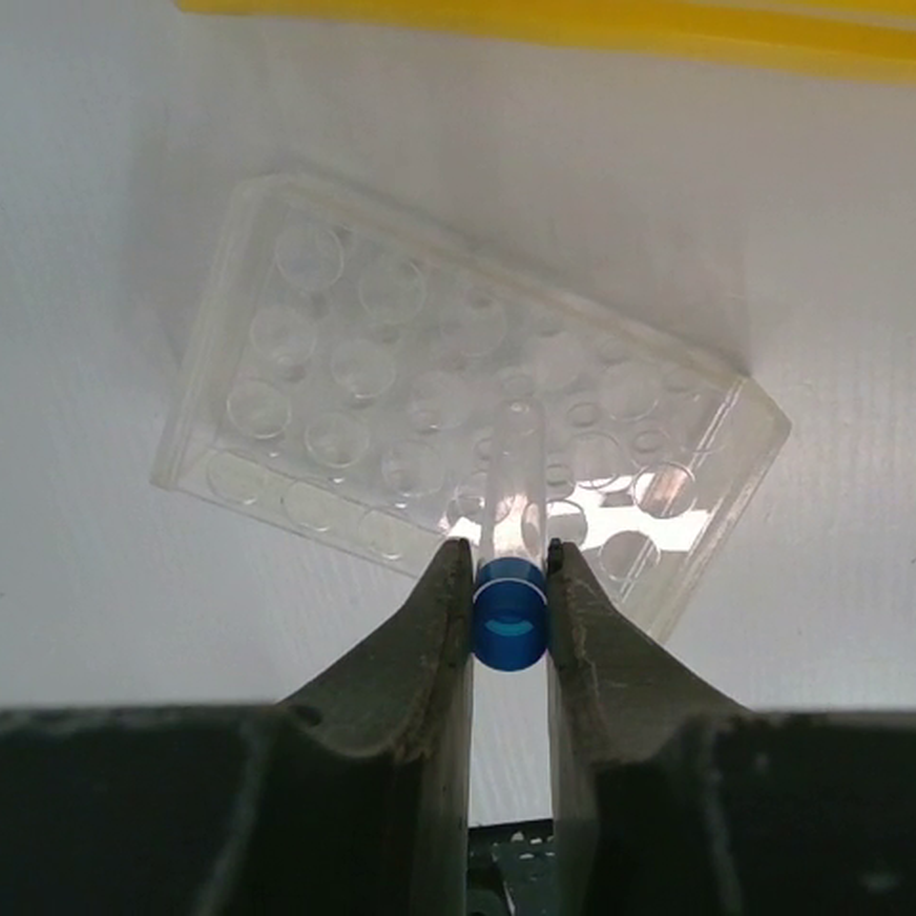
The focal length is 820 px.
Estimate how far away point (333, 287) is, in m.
0.208
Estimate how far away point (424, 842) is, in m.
0.062
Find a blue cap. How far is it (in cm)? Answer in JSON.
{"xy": [508, 600], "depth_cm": 13.8}
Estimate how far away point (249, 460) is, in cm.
22.7
